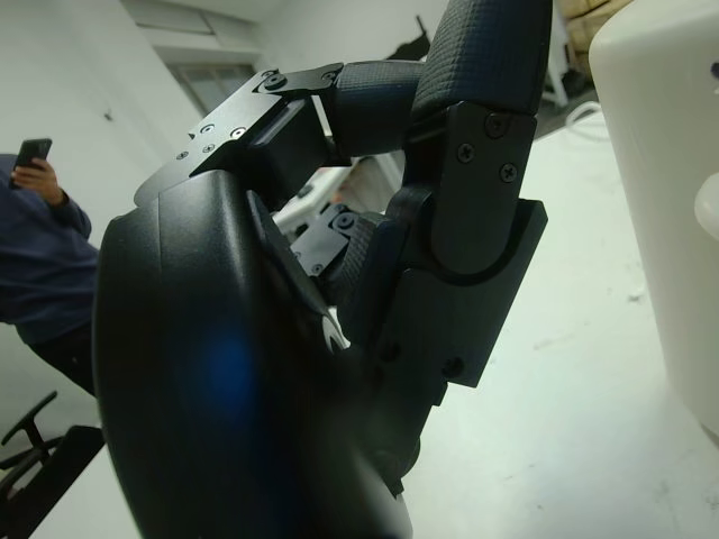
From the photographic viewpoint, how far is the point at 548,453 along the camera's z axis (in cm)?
17.6

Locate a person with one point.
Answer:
(41, 247)

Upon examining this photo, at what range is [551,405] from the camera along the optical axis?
0.638 ft

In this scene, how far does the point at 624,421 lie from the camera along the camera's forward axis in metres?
0.17

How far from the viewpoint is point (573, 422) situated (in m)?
0.18

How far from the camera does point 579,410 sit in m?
0.18
